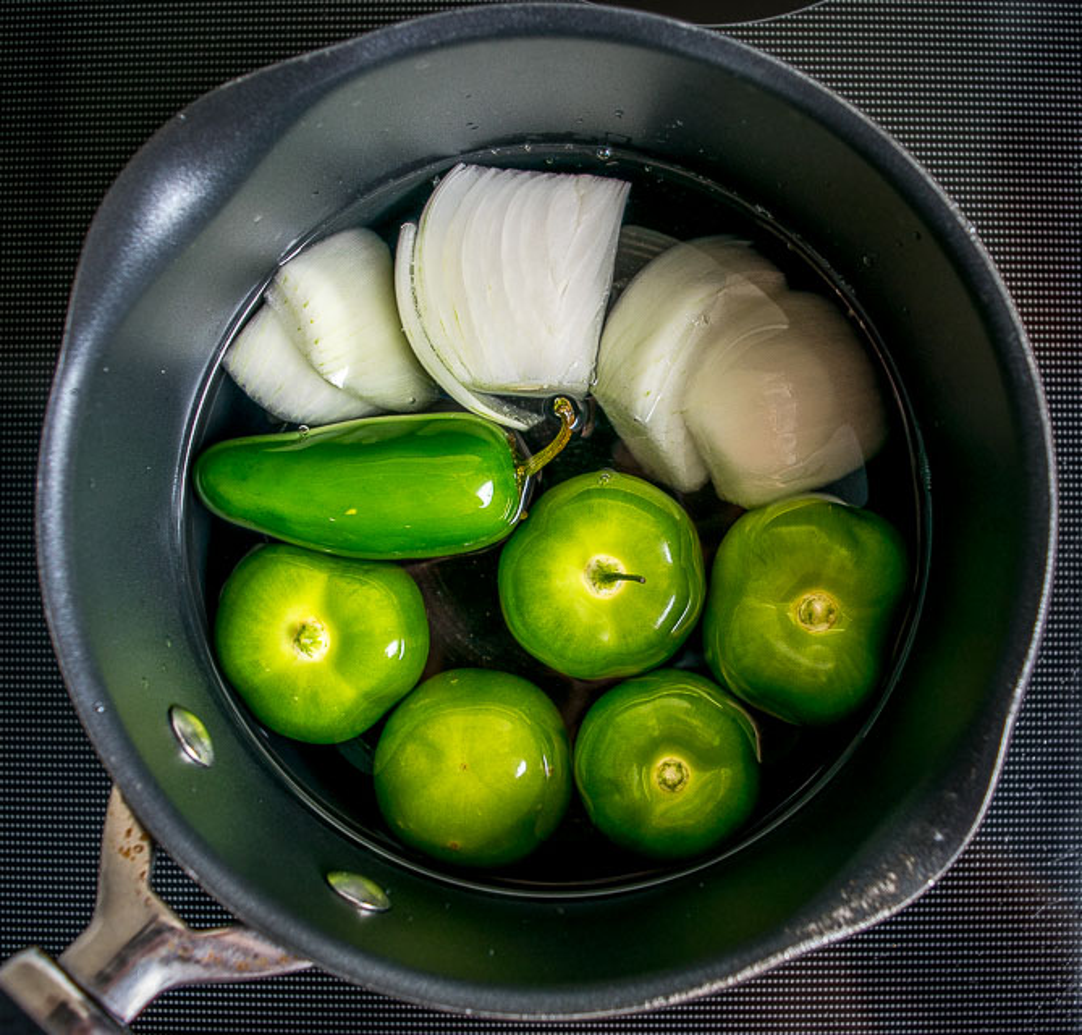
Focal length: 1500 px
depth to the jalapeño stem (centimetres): 35
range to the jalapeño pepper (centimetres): 34
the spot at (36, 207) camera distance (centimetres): 38
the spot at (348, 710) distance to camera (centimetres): 34
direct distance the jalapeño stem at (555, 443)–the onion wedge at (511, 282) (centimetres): 4
